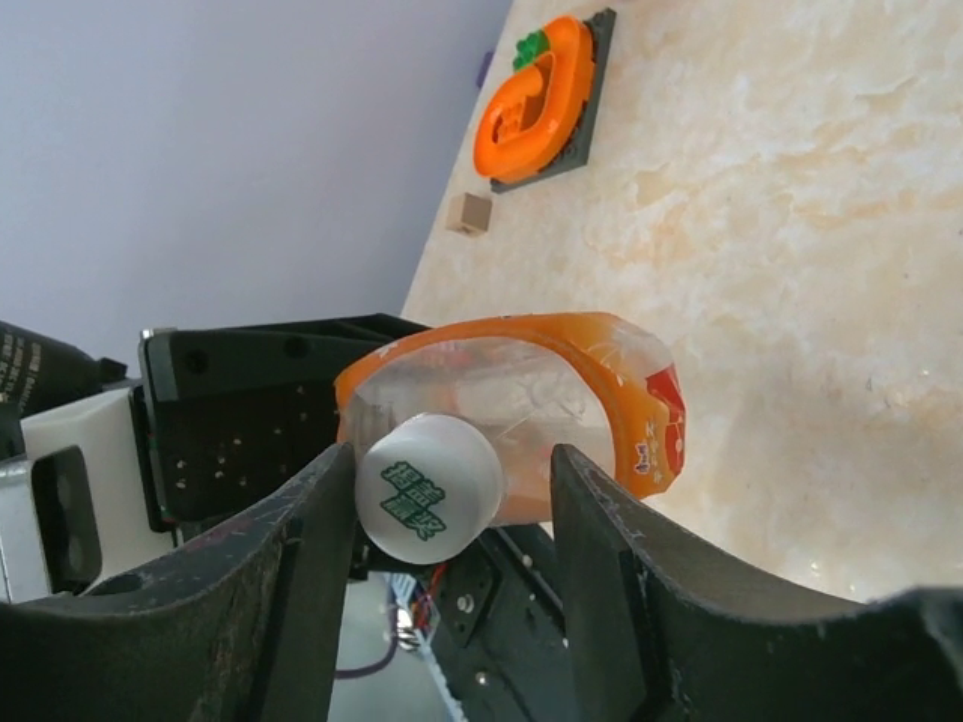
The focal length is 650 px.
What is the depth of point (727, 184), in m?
0.38
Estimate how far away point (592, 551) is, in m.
0.10
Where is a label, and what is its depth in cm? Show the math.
Pixel: (408, 507)
Endpoints: (381, 473), (446, 526)
Size in the image = sqrt((446 - 381)^2 + (526 - 473)^2) = 84 px
Real size ≈ 1.8 cm
Distance from the camera = focal length * real size / size in the image = 650 * 1.8 / 84 = 13.9 cm
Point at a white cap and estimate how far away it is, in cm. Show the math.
Pixel: (431, 470)
Endpoints: (370, 538), (486, 439)
Size in the image = sqrt((486 - 370)^2 + (538 - 439)^2) = 153 px
Real size ≈ 3.2 cm
Distance from the camera = focal length * real size / size in the image = 650 * 3.2 / 153 = 13.6 cm
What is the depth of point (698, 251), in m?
0.39
